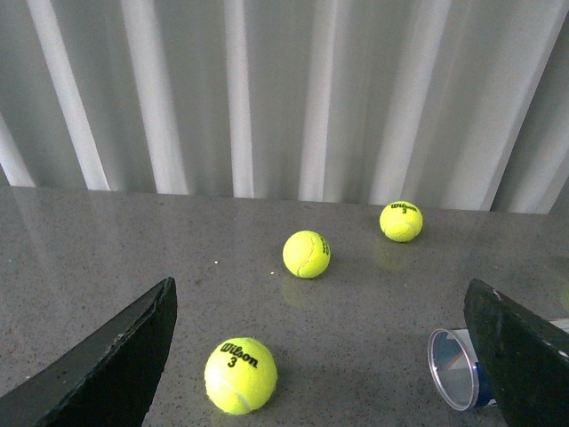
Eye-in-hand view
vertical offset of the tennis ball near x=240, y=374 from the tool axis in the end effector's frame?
Down 20 cm.

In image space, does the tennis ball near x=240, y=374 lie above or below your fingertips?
Below.

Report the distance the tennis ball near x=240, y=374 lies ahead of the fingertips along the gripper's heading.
12 cm.

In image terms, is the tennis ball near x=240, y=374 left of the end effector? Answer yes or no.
Yes

